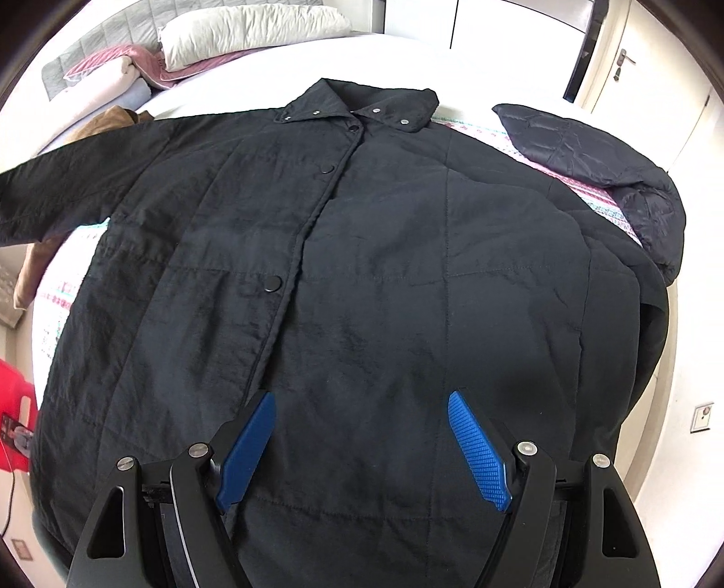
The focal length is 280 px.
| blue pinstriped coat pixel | Not in the image. |
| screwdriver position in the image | Can't see any screwdriver. |
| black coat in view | True. |
